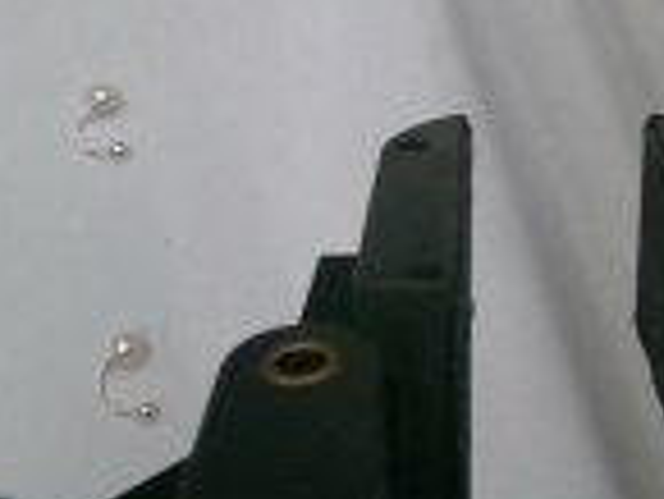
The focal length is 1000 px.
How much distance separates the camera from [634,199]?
19.5 centimetres

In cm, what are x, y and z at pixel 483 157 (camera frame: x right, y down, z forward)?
(3.1, -1.9, 20.0)

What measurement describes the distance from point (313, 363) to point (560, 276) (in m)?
0.126

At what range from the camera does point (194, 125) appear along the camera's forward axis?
0.678 ft

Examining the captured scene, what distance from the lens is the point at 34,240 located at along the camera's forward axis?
20.1 centimetres

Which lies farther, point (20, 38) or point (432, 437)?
point (20, 38)

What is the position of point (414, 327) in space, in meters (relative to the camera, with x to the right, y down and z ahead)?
(0.006, 0.006, 0.076)

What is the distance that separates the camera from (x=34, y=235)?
201 mm

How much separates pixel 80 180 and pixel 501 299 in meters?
0.086

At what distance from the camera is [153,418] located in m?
0.189

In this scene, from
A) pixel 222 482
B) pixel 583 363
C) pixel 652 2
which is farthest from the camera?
pixel 652 2

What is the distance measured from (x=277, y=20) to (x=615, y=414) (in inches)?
4.20

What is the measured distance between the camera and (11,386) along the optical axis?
0.193 metres

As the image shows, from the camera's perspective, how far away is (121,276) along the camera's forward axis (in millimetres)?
198

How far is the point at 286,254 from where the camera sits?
19.7 centimetres

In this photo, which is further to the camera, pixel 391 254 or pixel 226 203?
pixel 226 203

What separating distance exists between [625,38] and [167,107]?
0.098m

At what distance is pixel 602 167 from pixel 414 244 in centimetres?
12.7

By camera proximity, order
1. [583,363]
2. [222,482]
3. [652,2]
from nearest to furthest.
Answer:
[222,482], [583,363], [652,2]

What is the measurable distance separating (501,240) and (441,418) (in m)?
0.121

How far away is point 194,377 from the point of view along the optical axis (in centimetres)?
19.1

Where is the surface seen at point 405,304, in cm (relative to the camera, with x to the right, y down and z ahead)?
(0.6, 0.4, 7.6)

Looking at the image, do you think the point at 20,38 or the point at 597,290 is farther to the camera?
the point at 20,38
